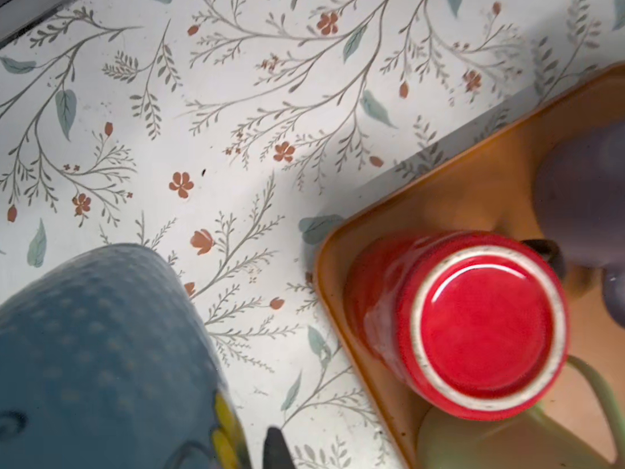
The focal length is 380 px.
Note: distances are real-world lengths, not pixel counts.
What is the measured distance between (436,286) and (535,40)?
0.21 m

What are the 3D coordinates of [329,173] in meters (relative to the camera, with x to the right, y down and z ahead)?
(0.009, -0.039, 0.272)

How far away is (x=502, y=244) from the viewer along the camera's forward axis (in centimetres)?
19.4

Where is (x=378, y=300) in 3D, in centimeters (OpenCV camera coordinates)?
(3.2, 3.2, 21.0)

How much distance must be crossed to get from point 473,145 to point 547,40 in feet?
0.28

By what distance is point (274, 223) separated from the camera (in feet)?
0.87

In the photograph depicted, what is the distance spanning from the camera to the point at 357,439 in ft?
0.89

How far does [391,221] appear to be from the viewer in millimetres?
275

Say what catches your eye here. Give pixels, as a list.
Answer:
- blue patterned mug [52, 392]

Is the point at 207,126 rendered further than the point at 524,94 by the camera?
No

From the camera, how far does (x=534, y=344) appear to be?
0.645 feet

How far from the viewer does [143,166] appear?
0.820 ft

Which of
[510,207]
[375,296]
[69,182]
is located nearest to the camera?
[375,296]

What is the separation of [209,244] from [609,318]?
0.891 ft

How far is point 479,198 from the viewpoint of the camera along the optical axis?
11.21 inches

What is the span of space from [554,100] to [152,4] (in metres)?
0.28

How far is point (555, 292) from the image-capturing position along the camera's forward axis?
0.645 feet

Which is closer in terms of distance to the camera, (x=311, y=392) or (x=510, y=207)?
(x=311, y=392)
